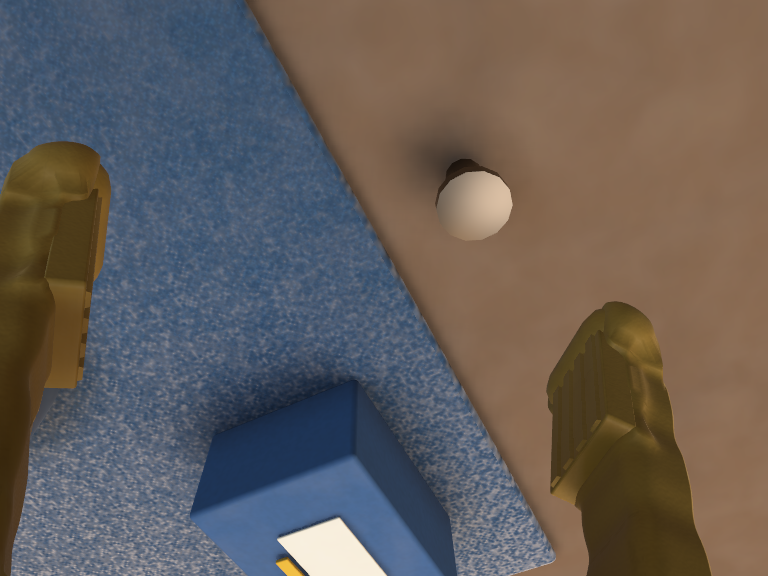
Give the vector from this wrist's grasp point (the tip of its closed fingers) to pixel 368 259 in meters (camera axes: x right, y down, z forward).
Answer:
(-0.004, -0.018, 0.279)

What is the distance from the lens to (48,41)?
0.340 metres

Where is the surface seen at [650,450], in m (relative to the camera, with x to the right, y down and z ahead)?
(0.044, 0.027, 0.104)

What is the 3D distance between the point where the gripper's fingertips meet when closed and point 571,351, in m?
0.051

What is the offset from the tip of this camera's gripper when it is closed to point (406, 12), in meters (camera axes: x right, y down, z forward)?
(0.019, -0.153, 0.213)

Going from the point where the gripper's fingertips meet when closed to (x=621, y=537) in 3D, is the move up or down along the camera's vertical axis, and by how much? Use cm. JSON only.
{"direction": "down", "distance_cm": 3.8}

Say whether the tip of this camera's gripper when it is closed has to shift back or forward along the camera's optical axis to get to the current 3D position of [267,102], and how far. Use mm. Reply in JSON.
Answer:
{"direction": "forward", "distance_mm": 224}

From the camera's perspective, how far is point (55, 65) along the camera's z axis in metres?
0.347

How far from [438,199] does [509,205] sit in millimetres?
41

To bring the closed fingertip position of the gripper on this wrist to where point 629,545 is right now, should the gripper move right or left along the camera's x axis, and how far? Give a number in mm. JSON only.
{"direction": "right", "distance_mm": 42}

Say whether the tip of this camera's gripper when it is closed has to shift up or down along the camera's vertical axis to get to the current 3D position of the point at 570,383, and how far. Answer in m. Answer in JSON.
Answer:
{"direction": "down", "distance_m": 0.021}

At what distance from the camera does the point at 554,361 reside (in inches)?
18.91

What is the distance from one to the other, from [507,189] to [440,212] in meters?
0.040

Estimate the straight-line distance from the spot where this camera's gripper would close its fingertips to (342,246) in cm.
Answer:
27.6

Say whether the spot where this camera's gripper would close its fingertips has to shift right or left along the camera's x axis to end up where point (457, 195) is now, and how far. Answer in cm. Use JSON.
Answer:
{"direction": "right", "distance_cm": 4.8}

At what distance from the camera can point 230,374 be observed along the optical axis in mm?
464

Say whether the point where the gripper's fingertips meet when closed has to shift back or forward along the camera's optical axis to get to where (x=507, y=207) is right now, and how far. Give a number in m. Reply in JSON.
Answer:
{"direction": "forward", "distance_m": 0.224}

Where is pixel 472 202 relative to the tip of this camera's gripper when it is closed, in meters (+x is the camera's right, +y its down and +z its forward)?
(0.057, -0.048, 0.219)

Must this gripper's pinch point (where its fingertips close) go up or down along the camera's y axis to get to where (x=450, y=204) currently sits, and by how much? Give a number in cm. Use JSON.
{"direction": "up", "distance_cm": 4.7}

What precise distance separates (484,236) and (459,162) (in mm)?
54
